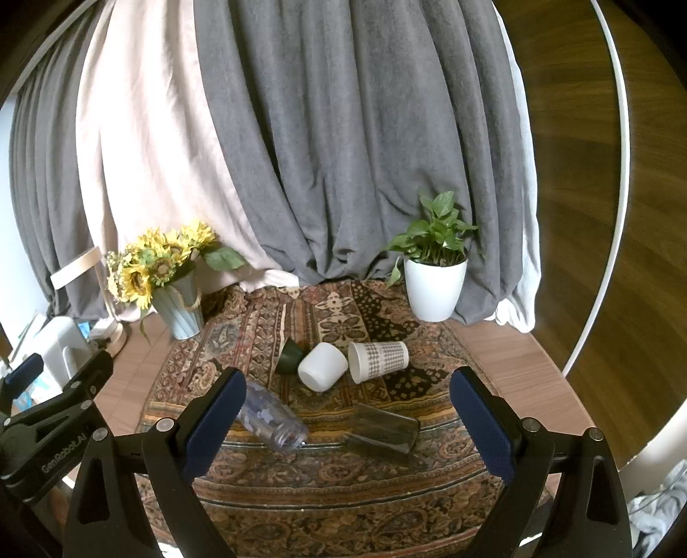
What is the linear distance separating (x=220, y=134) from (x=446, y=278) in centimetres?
61.5

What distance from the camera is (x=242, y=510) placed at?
0.242 m

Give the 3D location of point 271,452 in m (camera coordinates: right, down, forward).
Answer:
(-0.112, 0.234, 0.330)

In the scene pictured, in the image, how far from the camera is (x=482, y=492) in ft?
0.789

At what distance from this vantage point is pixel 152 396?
0.406 m

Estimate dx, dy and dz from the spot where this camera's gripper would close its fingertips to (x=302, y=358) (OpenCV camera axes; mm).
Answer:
(-81, 77, 330)

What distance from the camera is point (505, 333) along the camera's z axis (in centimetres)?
51.8

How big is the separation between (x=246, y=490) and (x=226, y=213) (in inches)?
22.89

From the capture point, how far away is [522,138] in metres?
0.365

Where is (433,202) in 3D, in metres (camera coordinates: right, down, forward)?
(0.193, -0.206, 0.543)

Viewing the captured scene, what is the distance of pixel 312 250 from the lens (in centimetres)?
63.5

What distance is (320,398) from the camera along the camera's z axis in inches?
16.52

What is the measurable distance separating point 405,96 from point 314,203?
12.28 inches

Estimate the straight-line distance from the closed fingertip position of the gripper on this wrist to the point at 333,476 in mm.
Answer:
269

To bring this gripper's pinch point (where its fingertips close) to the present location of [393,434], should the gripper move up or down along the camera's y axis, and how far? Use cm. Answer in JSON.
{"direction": "down", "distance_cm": 14.2}

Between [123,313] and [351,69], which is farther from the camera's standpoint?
[123,313]

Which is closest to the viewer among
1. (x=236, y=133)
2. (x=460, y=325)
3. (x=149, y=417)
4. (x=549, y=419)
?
(x=549, y=419)

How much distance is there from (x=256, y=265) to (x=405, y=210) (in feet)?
1.339

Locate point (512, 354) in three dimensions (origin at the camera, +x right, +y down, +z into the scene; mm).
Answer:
(340, 124, 458)

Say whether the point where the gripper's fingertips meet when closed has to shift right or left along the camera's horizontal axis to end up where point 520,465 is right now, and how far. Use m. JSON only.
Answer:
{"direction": "right", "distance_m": 0.046}

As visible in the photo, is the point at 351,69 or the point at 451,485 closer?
the point at 451,485

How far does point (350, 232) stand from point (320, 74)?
363 millimetres

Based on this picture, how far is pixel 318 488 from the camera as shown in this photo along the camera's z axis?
28.1 centimetres

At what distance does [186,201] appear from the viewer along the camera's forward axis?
53.7cm

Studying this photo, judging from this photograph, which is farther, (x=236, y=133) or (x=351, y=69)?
(x=236, y=133)

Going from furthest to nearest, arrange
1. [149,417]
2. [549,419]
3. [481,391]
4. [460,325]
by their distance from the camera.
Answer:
[460,325] → [149,417] → [549,419] → [481,391]

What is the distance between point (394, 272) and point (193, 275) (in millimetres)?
455
